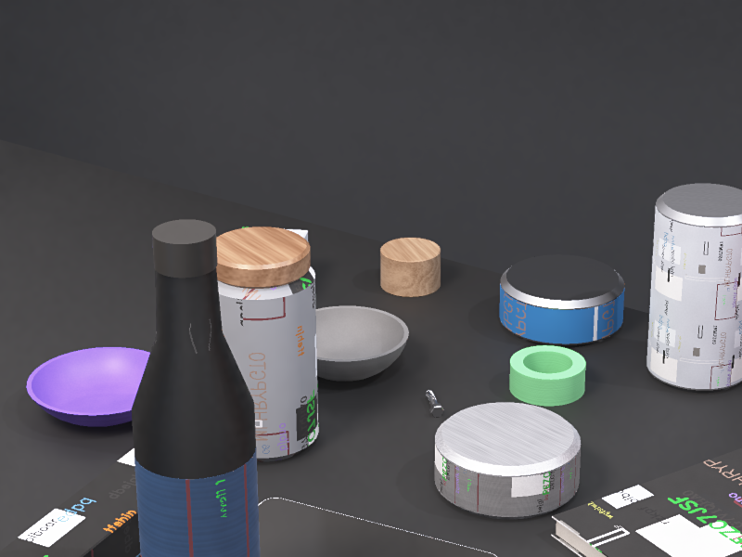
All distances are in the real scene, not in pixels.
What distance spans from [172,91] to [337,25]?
0.23 metres

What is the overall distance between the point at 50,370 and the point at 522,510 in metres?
0.33

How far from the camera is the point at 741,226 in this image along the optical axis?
1218 mm

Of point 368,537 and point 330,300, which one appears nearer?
point 368,537

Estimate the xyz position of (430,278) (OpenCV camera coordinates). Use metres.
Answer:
(0.043, 0.000, 1.401)

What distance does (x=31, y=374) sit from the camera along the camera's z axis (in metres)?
1.25

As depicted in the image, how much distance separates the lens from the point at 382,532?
1.10 meters

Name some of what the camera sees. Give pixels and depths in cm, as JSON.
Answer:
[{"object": "can", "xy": [561, 301], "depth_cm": 131.3}, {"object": "bolt", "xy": [434, 405], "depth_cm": 123.7}]

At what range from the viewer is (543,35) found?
5.578ft

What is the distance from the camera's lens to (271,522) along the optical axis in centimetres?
111.0

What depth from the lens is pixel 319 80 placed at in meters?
1.86

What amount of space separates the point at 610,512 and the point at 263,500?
0.650 ft

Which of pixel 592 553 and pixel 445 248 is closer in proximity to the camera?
pixel 592 553

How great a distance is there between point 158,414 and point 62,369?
1.144 ft

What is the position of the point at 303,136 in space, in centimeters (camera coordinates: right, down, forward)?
(-6.5, -13.7, 189.8)

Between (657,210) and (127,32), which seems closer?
(657,210)

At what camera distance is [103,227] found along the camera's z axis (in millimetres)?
1524

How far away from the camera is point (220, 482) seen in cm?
94.7
